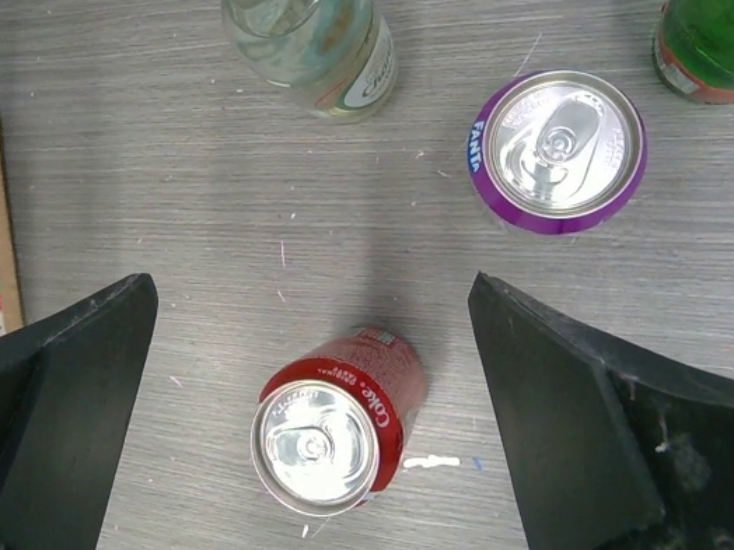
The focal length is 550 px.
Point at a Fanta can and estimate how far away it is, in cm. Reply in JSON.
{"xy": [561, 153], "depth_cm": 19.7}
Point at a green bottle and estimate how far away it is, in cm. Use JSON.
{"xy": [719, 4], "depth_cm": 21.1}
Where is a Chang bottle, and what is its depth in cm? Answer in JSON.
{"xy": [306, 11], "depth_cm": 21.3}
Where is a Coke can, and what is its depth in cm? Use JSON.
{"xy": [334, 423], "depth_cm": 21.4}
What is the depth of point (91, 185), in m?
0.392
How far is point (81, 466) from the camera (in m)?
0.105
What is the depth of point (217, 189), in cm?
36.3
